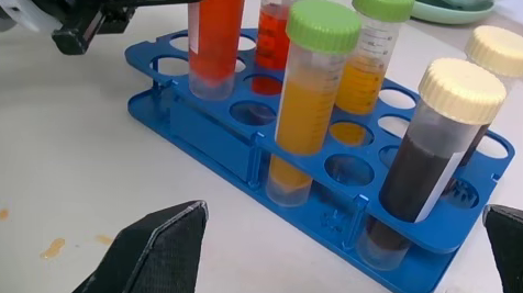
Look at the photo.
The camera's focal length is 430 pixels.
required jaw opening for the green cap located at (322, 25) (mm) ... 32
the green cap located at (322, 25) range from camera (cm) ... 18.6
